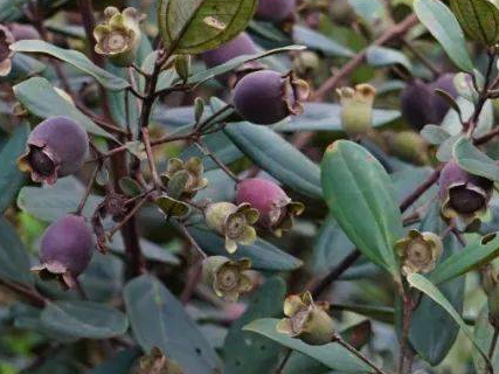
Estimate the dark purple fruit at (269,96)'s real width, not how big it looks in the image.

Roughly 0.5 in

Looking at this picture, how long is the dark purple fruit at (269,96)?

Roughly 0.6 in

What depth would a depth sensor at the camera report for the dark purple fruit at (269,96)?

Roughly 17.4 in

